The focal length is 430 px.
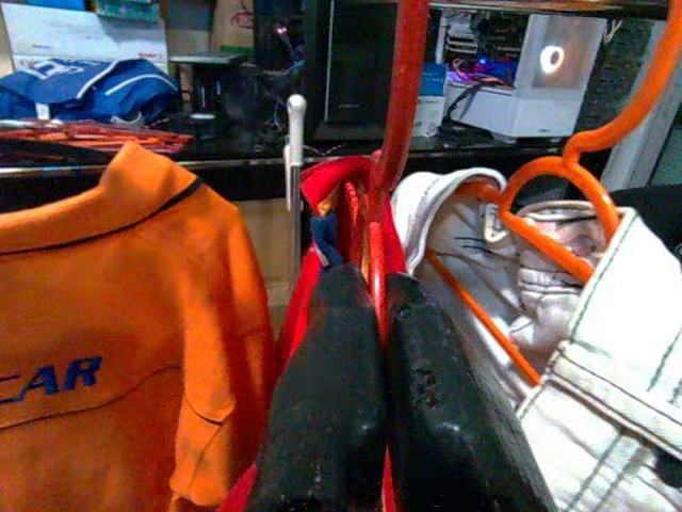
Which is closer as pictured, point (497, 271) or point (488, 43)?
point (497, 271)

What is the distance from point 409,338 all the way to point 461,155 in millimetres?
911

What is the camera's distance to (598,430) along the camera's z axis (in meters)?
0.143

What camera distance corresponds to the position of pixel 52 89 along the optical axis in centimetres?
85.2

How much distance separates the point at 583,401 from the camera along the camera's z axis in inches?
5.79

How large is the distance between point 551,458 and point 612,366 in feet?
0.123

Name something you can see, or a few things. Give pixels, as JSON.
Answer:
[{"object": "red hanger", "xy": [402, 117]}]

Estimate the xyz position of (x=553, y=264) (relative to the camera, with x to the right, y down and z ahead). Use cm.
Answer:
(9.0, 0.6, 18.6)

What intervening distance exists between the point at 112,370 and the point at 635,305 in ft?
1.002

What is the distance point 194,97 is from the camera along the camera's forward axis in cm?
90.3

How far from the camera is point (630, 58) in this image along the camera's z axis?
40.41 inches

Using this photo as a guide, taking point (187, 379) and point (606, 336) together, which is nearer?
point (606, 336)

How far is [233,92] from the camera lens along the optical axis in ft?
2.953

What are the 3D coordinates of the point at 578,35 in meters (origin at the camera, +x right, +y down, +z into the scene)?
(0.500, -0.455, 0.922)

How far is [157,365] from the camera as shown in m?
0.318

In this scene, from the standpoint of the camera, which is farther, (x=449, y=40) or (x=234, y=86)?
(x=449, y=40)

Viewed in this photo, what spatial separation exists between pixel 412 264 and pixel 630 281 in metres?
0.095

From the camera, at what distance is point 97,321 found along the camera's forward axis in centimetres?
27.5
